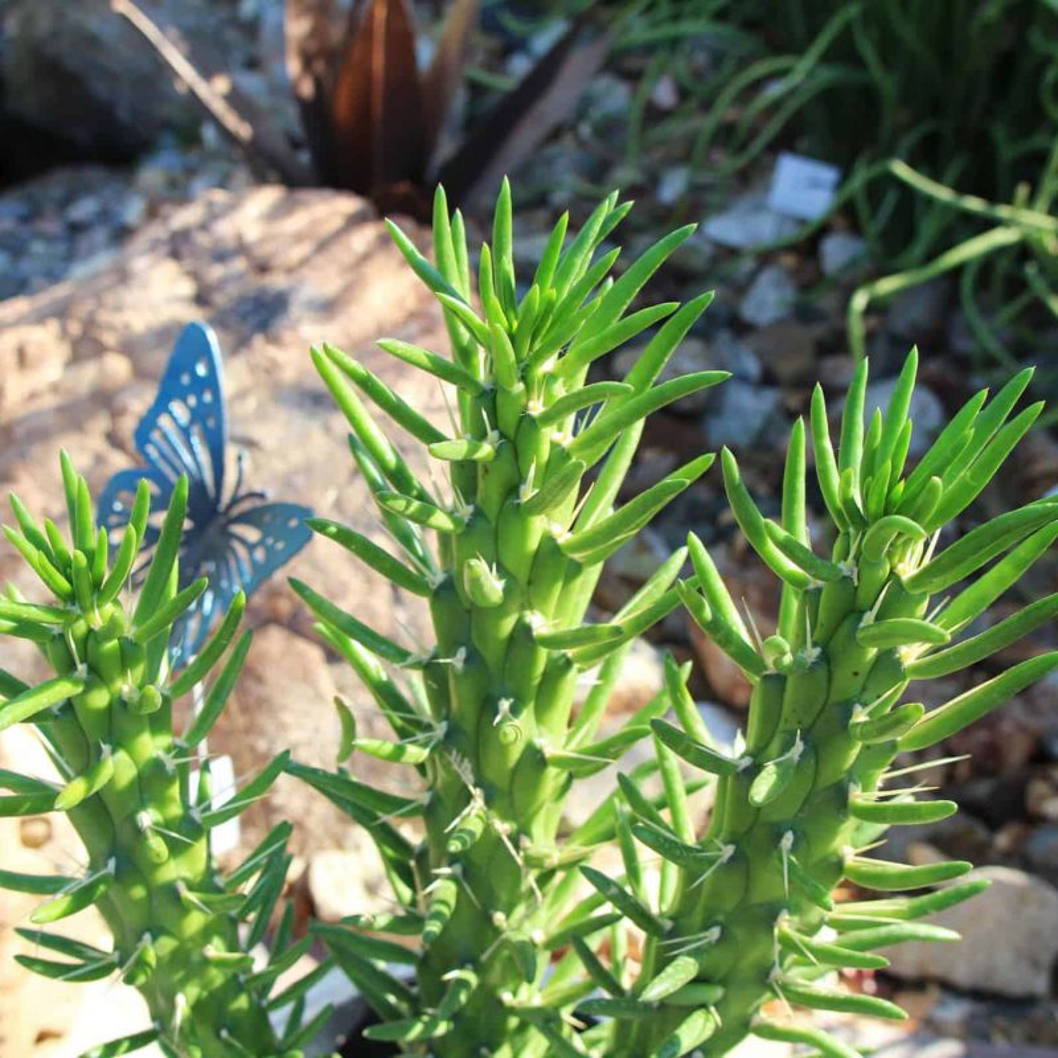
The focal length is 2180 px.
narrower than 1 in, the metal butterfly ornament? Answer yes or no.

No.

Work out how far the butterfly wing at (179, 434) is from the camera's viewpoint. I need it in inches. Number only.

23.4

What's the camera's distance to the small stone at (749, 224), in inches? Number only.

43.1

